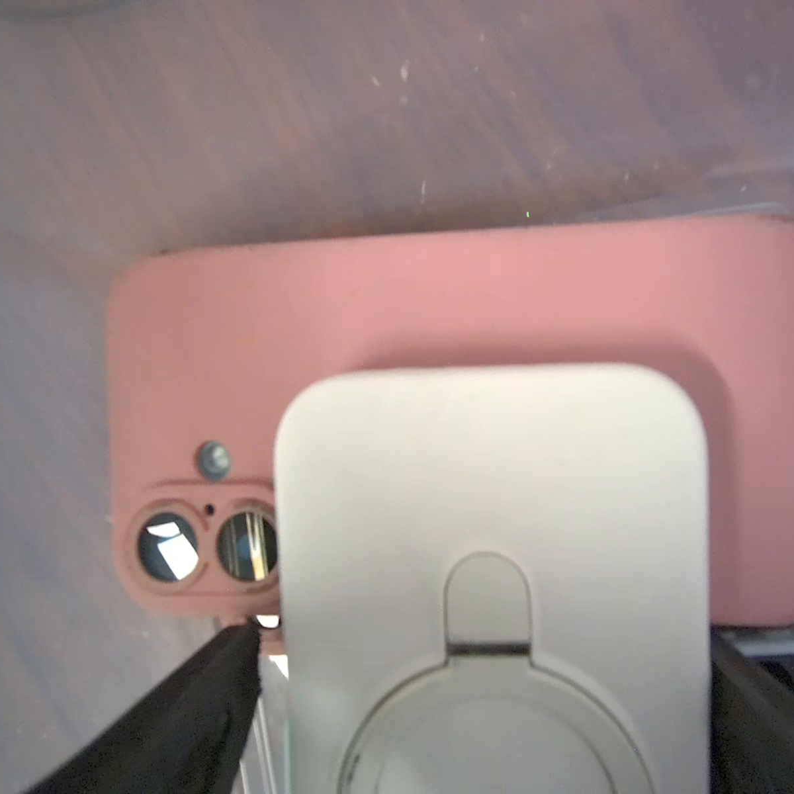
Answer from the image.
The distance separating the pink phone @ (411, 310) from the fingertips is 7 cm.
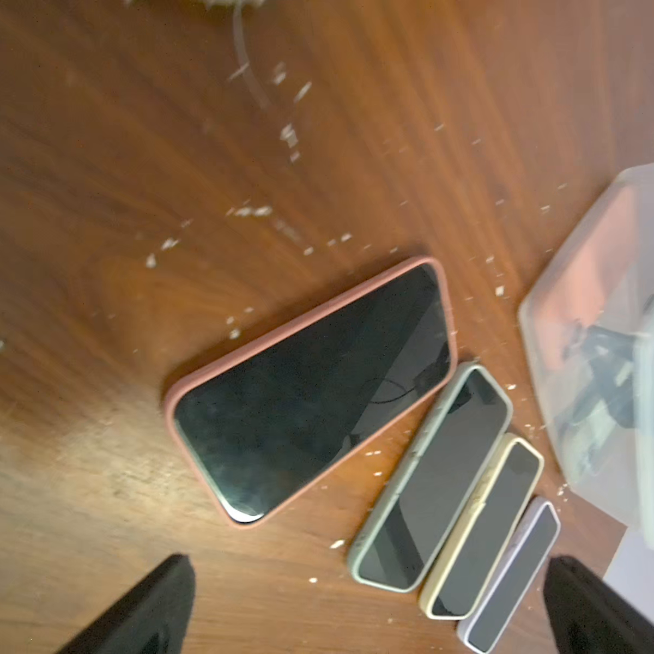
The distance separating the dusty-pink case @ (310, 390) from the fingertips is 9 cm.
